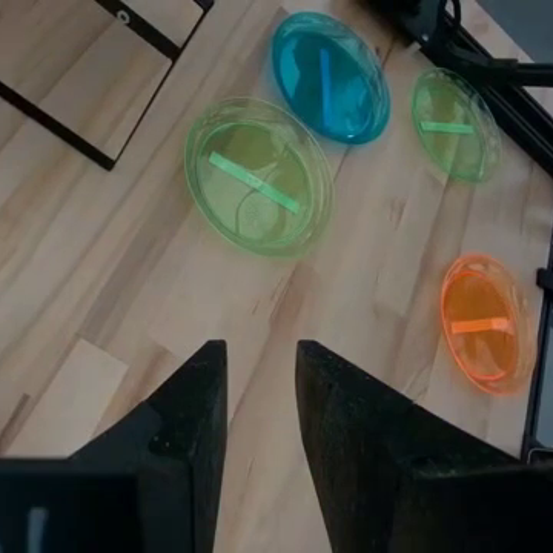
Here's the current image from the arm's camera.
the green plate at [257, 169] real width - 16 cm.
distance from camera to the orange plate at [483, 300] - 57 cm.
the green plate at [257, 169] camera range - 47 cm.
